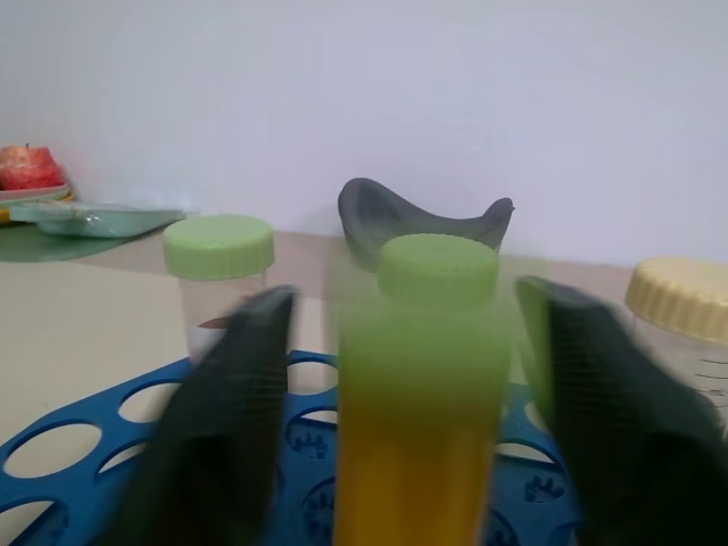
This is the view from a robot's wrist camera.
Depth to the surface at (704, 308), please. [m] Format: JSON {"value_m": 0.116}
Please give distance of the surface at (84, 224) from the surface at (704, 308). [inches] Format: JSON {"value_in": 22.4}
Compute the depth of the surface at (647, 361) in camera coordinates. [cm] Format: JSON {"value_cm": 6.7}
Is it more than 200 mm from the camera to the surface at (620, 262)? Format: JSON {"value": true}
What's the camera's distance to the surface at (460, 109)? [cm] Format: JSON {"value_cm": 50.0}
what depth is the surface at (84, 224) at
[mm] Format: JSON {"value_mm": 511}
